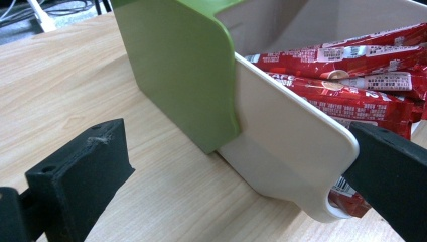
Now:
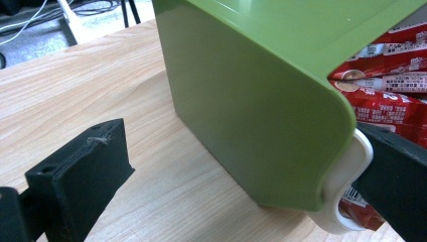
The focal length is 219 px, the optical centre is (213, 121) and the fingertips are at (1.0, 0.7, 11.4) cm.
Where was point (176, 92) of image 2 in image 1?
[138, 71]
